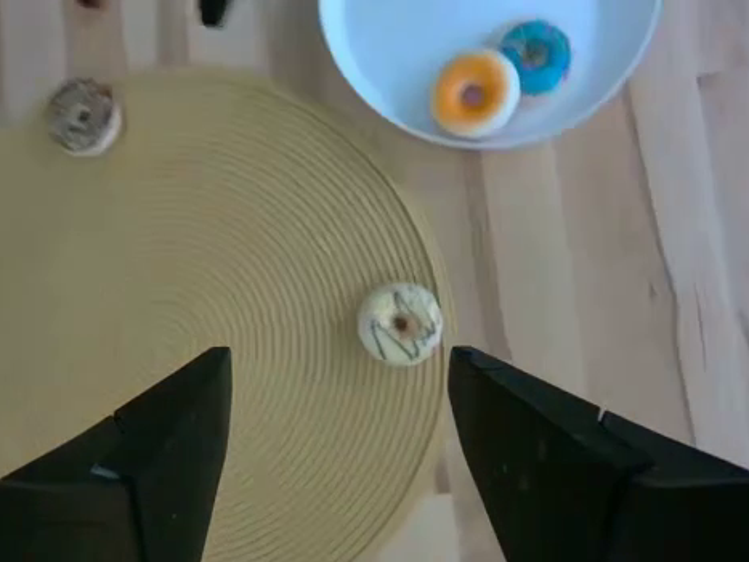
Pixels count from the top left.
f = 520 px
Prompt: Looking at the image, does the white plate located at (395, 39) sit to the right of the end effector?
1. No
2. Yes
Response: 2.

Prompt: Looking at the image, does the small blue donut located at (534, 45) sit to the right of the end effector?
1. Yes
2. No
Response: 1.

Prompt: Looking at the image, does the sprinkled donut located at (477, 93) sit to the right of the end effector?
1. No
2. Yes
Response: 2.

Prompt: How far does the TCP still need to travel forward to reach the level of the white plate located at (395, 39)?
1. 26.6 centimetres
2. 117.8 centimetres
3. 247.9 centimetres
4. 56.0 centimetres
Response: 1.

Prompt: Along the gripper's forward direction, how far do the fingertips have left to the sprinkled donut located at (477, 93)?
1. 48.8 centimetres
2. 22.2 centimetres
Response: 2.

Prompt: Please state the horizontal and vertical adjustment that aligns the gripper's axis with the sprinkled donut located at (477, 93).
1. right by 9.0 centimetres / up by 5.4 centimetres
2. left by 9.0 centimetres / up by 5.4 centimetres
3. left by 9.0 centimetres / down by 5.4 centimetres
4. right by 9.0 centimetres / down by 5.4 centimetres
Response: 1.

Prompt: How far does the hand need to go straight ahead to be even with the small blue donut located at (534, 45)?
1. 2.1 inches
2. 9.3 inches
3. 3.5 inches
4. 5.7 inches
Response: 2.

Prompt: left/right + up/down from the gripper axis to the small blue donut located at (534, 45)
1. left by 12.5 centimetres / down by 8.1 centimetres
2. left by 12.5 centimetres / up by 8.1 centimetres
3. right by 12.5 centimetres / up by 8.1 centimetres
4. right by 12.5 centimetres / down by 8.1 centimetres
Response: 3.

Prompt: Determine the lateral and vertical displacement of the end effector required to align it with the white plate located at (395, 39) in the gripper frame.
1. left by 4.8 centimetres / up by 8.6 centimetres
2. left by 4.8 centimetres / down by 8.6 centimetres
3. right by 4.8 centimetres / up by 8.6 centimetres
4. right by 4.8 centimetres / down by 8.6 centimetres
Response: 3.

